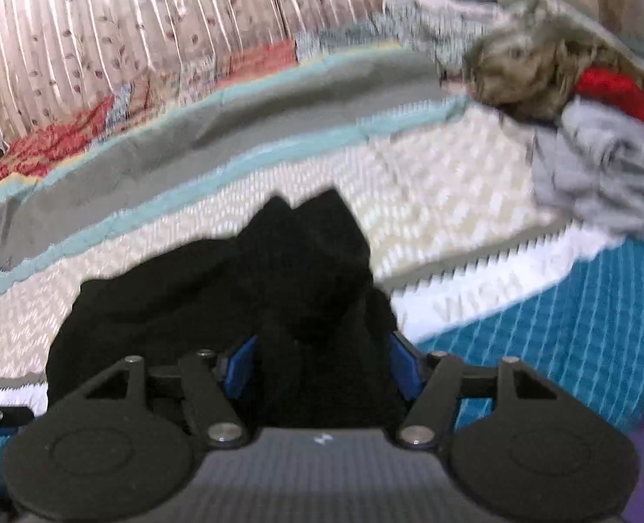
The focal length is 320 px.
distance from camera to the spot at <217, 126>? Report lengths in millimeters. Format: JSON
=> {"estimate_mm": 581}
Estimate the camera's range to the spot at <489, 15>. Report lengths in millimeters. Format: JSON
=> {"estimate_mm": 513}
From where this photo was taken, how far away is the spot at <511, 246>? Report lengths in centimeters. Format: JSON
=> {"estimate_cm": 23}
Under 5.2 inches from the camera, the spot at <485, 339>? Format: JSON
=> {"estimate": false}
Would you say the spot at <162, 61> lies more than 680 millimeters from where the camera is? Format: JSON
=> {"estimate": true}
